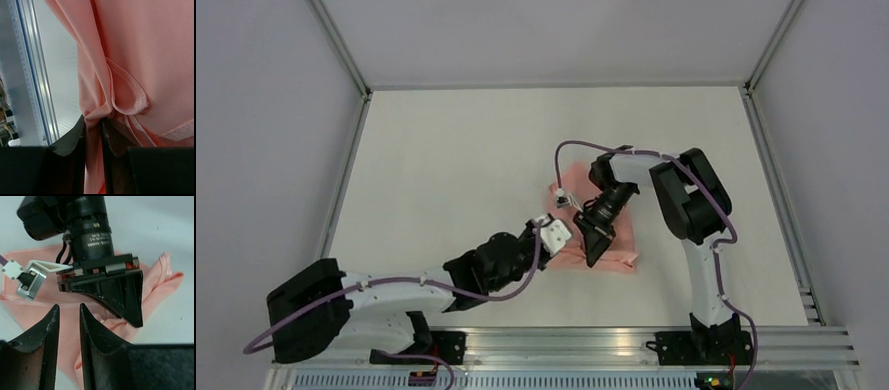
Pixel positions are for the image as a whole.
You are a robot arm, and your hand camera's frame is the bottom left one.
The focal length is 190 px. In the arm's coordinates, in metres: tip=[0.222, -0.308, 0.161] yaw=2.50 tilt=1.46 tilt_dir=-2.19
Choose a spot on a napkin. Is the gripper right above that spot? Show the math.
Napkin: pixel (154, 284)
Where the gripper would land: (92, 353)
Offset right in the image ≈ 0.107 m
Offset up in the image ≈ 0.097 m
Image right, in the arm's axes = (cos(yaw), sin(yaw)) = (cos(2.50), sin(2.50)) = (-0.801, 0.598)
Image up, in the arm's axes = (-sin(yaw), cos(yaw)) = (-0.598, -0.801)
Move = offset right × image right + offset up × image up = 0.107 × (-0.801, 0.598) + 0.097 × (-0.598, -0.801) = (-0.144, -0.014) m
Goal = tip + move = (0.222, -0.308) + (-0.144, -0.014) = (0.078, -0.322) m
Length of the move = √((-0.144)² + (-0.014)²) = 0.145 m
Lined up (within 0.02 m)? 0.145 ≥ 0.02, so no
